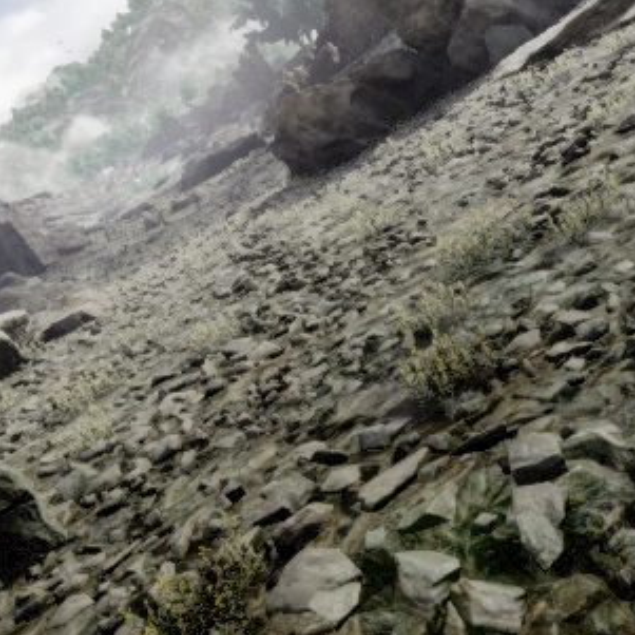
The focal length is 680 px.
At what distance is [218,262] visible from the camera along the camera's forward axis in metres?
9.67

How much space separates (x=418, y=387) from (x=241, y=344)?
2.24 metres

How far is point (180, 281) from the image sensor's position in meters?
9.79

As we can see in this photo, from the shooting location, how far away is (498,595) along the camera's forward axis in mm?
1294

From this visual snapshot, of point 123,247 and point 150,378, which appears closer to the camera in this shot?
point 150,378

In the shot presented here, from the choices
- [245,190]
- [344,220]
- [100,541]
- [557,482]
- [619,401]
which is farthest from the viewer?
[245,190]

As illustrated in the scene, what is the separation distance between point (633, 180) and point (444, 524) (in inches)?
87.9

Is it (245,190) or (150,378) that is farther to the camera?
(245,190)

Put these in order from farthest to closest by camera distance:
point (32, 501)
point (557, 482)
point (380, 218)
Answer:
point (380, 218) > point (32, 501) > point (557, 482)

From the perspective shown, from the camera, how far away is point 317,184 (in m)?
12.2

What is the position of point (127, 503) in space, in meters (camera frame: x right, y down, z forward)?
(-0.78, 0.77, 2.88)

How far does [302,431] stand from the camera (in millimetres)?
2623

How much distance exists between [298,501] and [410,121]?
1150cm

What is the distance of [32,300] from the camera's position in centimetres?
1687

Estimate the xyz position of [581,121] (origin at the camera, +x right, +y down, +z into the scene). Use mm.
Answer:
(2095, -1557, 5194)

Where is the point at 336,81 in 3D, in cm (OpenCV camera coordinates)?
(43, -491, 1382)

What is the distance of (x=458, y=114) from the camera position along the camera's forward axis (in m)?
10.3

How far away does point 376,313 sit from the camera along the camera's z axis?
3.53 metres

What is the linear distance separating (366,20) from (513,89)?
2902cm

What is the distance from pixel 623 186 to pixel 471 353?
1419 millimetres

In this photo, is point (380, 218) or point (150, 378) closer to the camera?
point (150, 378)

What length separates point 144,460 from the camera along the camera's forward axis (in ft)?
10.6

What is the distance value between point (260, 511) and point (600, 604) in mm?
1173
